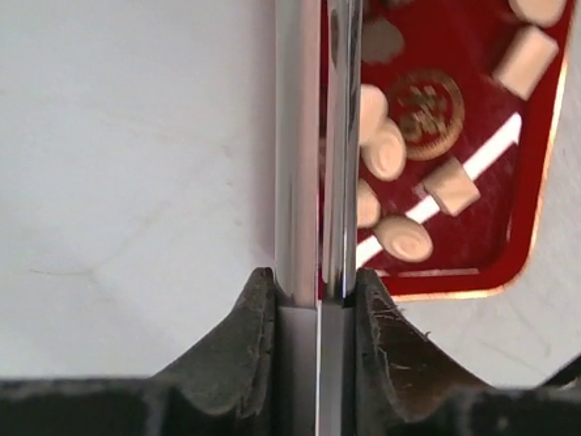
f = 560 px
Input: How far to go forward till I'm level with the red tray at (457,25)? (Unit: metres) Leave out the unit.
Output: 0.217
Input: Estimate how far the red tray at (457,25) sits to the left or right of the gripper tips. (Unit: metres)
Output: right: 0.080
